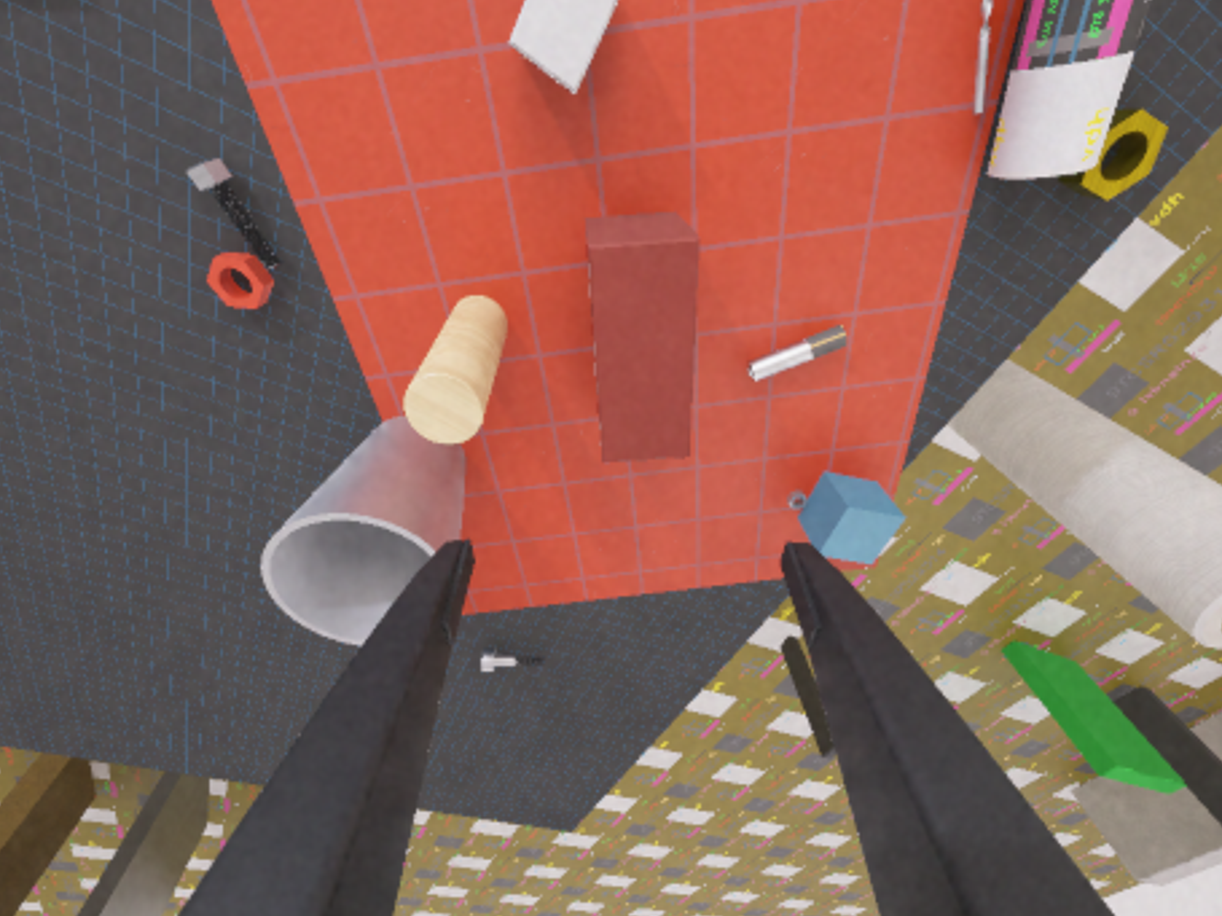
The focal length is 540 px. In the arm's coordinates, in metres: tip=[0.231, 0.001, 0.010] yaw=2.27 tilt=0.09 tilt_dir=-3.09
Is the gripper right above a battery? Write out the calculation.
Battery: pixel (796, 353)
Spot straight below the gripper: (610, 415)
Error right in the picture ≈ 0.088 m
Error up in the picture ≈ 0.007 m
Picture right, in the arm's axes = (cos(yaw), sin(yaw)) = (cos(2.27), sin(2.27)) = (-0.644, 0.765)
Picture up, in the arm's axes = (-sin(yaw), cos(yaw)) = (-0.765, -0.644)
Move = error right × picture right + error up × picture up = 0.088 × (-0.644, 0.765) + 0.007 × (-0.765, -0.644) = (-0.062, 0.063) m
Goal = tip + move = (0.231, 0.001) + (-0.062, 0.063) = (0.169, 0.064) m
Distance to move = √((-0.062)² + 0.063²) = 0.088 m
Lined up (within 0.02 m)? 0.088 ≥ 0.02, so no
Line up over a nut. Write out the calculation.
Nut: pixel (232, 288)
Spot straight below the gripper: (610, 415)
Error right in the picture ≈ -0.159 m
Error up in the picture ≈ 0.037 m
Picture right, in the arm's axes = (cos(yaw), sin(yaw)) = (cos(2.27), sin(2.27)) = (-0.644, 0.765)
Picture up, in the arm's axes = (-sin(yaw), cos(yaw)) = (-0.765, -0.644)
Move = error right × picture right + error up × picture up = -0.159 × (-0.644, 0.765) + 0.037 × (-0.765, -0.644) = (0.074, -0.145) m
Goal = tip + move = (0.231, 0.001) + (0.074, -0.145) = (0.305, -0.144) m
Distance to move = √(0.074² + (-0.145)²) = 0.163 m
Lined up before moving (within 0.02 m)? 0.163 ≥ 0.02, so no
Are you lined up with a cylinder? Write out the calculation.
Cylinder: pixel (457, 372)
Spot straight below the gripper: (610, 415)
Error right in the picture ≈ -0.052 m
Error up in the picture ≈ 0.030 m
Picture right, in the arm's axes = (cos(yaw), sin(yaw)) = (cos(2.27), sin(2.27)) = (-0.644, 0.765)
Picture up, in the arm's axes = (-sin(yaw), cos(yaw)) = (-0.765, -0.644)
Move = error right × picture right + error up × picture up = -0.052 × (-0.644, 0.765) + 0.030 × (-0.765, -0.644) = (0.011, -0.059) m
Goal = tip + move = (0.231, 0.001) + (0.011, -0.059) = (0.242, -0.058) m
Distance to move = √(0.011² + (-0.059)²) = 0.060 m
Lined up (within 0.02 m)? 0.060 ≥ 0.02, so no
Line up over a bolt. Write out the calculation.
Bolt: pixel (232, 205)
Spot straight below the gripper: (610, 415)
Error right in the picture ≈ -0.144 m
Error up in the picture ≈ 0.068 m
Picture right, in the arm's axes = (cos(yaw), sin(yaw)) = (cos(2.27), sin(2.27)) = (-0.644, 0.765)
Picture up, in the arm's axes = (-sin(yaw), cos(yaw)) = (-0.765, -0.644)
Move = error right × picture right + error up × picture up = -0.144 × (-0.644, 0.765) + 0.068 × (-0.765, -0.644) = (0.041, -0.154) m
Goal = tip + move = (0.231, 0.001) + (0.041, -0.154) = (0.272, -0.153) m
Distance to move = √(0.041² + (-0.154)²) = 0.159 m
Lined up before moving (within 0.02 m)? 0.159 ≥ 0.02, so no
